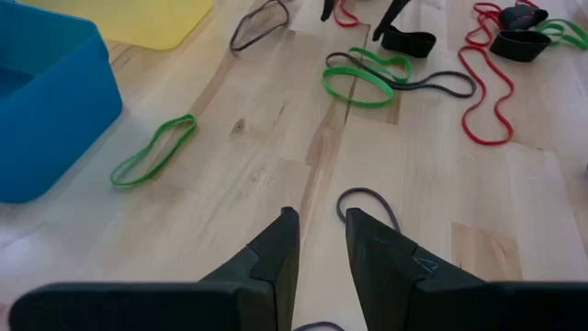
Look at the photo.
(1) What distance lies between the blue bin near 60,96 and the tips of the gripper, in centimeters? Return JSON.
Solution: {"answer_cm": 18.9}
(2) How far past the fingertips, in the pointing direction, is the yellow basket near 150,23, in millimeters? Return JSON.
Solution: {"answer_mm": 208}
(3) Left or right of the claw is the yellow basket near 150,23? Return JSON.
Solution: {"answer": "left"}
